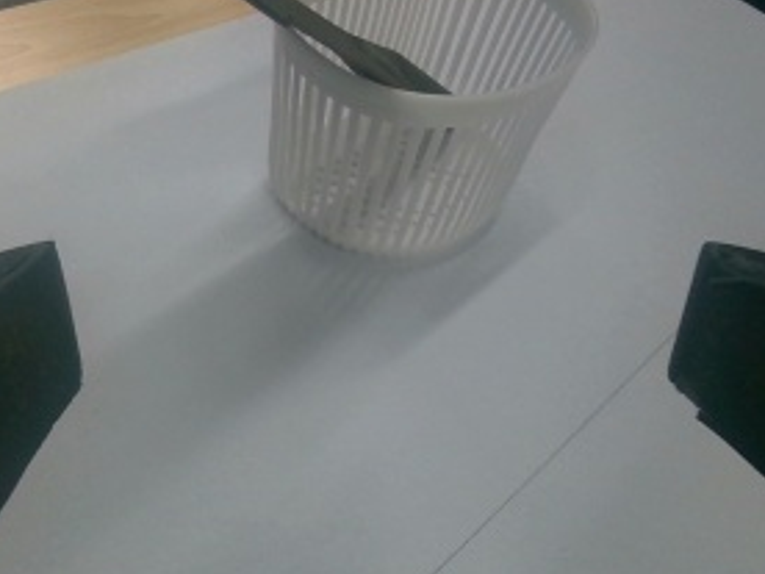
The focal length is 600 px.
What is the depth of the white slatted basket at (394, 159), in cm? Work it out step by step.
Physical size ≈ 10.8 cm
Opposite edges: (273, 122), (544, 122)
Size in the image = 544 - 273 = 271 px
Distance = focal length · physical size / size in the image = 600 · 10.8 / 271 = 23.9 cm
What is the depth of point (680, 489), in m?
0.234
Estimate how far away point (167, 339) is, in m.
0.236
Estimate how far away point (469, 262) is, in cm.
28.4
